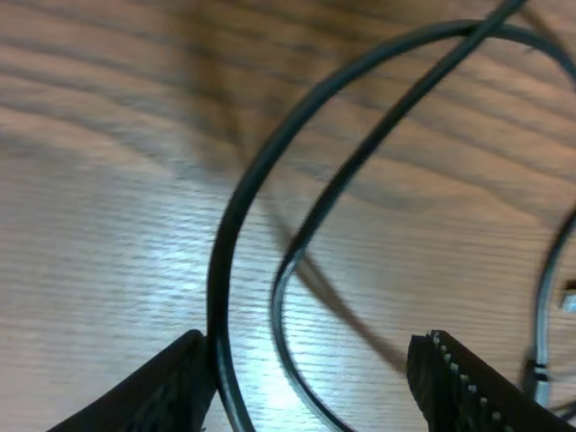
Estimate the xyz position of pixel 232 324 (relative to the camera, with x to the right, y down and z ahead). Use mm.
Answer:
(-24, 48, 174)

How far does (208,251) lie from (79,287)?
53 millimetres

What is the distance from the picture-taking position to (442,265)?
0.569 ft

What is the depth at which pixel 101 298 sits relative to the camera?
0.543 feet

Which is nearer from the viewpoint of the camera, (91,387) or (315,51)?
(315,51)

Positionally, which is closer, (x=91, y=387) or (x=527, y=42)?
(x=527, y=42)

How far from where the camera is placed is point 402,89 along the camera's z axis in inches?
5.76

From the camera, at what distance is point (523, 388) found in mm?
201

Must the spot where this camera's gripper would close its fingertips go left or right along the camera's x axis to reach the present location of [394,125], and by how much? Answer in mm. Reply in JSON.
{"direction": "right", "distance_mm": 36}

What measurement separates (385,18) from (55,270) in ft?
0.52

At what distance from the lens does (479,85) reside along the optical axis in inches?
5.82

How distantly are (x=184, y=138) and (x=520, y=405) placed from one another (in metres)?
0.13

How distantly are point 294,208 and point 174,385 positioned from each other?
9.8 cm

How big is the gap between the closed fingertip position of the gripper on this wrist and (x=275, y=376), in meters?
0.10

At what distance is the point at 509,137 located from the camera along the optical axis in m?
0.16

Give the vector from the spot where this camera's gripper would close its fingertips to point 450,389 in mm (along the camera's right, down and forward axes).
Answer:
(22, -4, -30)

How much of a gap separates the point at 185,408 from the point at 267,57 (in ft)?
0.38

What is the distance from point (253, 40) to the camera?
0.451ft

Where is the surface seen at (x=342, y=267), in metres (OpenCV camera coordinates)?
(0.024, 0.022, 0.170)

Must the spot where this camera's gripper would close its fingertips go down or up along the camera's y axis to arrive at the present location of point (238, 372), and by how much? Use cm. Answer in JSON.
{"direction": "down", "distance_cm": 3.9}

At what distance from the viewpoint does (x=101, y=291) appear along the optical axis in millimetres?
164

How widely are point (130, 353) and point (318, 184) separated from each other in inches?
4.36

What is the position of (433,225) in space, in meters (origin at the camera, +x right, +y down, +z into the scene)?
(0.064, 0.004, 0.166)

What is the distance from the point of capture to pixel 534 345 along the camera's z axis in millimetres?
194

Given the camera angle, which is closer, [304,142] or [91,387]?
[304,142]
